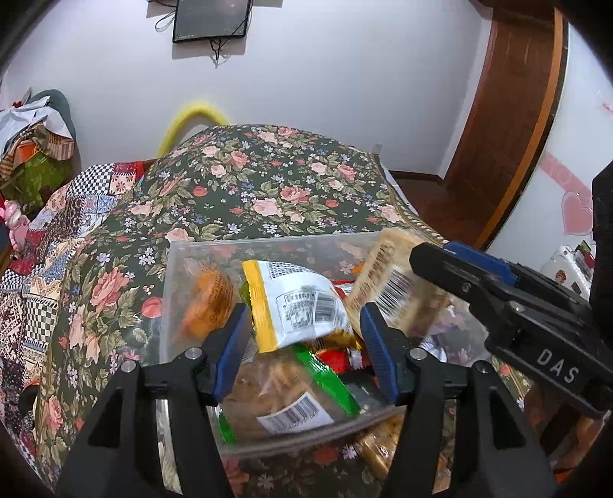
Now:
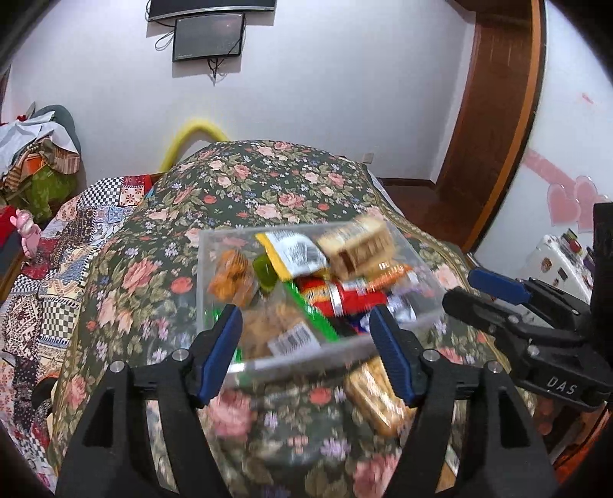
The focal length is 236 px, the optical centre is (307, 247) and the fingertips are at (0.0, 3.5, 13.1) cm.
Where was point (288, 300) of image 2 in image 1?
[286, 357]
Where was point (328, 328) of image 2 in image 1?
[343, 392]
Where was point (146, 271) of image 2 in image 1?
[116, 285]
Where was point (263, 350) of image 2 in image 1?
[253, 425]
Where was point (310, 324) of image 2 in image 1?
[317, 389]
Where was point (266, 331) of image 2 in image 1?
[256, 399]
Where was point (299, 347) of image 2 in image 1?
[303, 423]
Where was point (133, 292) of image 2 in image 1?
[101, 311]
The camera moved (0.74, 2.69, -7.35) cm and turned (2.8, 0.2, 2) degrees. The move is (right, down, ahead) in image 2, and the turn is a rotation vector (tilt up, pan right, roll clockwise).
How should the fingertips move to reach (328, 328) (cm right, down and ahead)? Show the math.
Match in image 1: (343, 392)
Lens distortion: too large to triangulate
Estimated depth ≈ 19.3 cm
Right of the camera ≈ 1.8 cm
Down from the camera ≈ 6.9 cm
Offset = (right, down, depth) - fingertips = (1.8, 6.9, 19.3) - (0.0, 3.5, 13.1) = (1.8, 3.4, 6.2) cm
Would closing now pinch that exact spot? no
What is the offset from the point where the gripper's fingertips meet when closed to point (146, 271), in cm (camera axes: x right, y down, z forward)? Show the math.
Match in image 1: (116, 285)
Lens distortion: too large to triangulate
Estimated depth ≈ 26.6 cm
Right of the camera ≈ -21.9 cm
Down from the camera ≈ 3.2 cm
Offset = (right, down, depth) - fingertips = (-21.9, 3.2, 26.6) - (0.0, 3.5, 13.1) = (-21.9, -0.3, 13.5) cm
Would closing now pinch that exact spot? no
